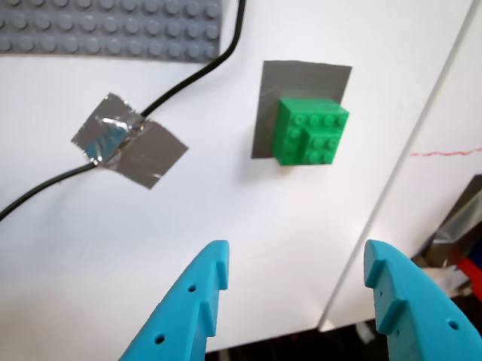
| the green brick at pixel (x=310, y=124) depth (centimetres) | 13.0 |
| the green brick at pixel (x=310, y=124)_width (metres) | 0.033 |
